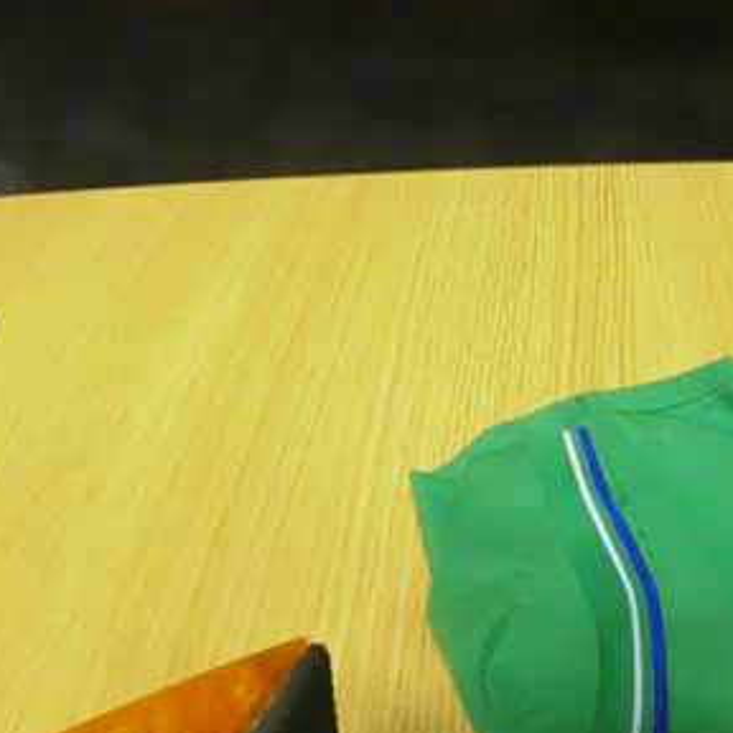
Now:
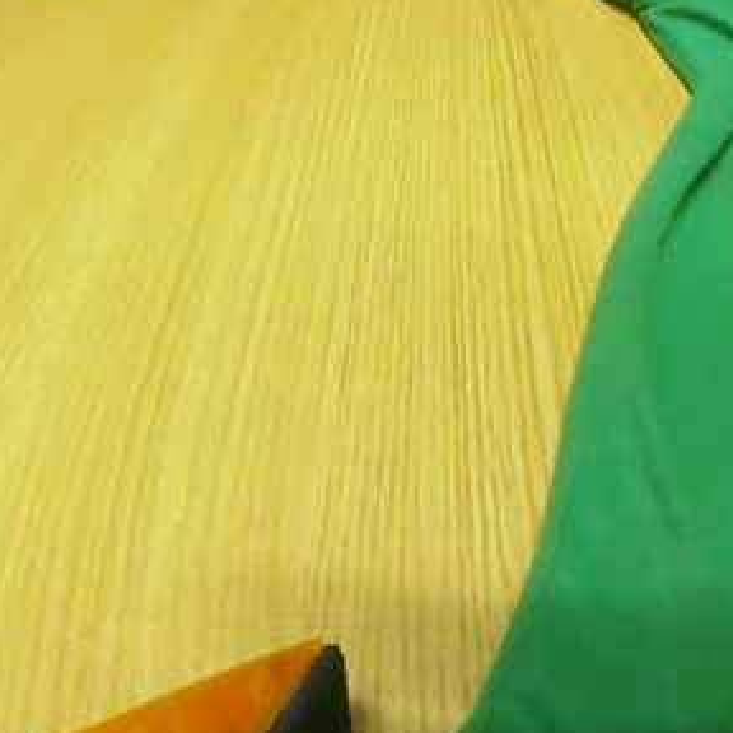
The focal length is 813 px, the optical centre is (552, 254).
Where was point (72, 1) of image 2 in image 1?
out of view
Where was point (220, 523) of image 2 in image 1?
out of view
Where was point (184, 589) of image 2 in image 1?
out of view
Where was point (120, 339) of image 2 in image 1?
out of view
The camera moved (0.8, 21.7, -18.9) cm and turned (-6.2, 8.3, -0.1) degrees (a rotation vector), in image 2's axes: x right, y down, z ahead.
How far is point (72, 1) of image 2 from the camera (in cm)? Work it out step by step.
In image 1: out of view, so can't triangulate
Estimated depth ≈ 41.0 cm
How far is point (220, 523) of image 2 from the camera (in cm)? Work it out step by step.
In image 1: out of view, so can't triangulate
Estimated depth ≈ 18.2 cm
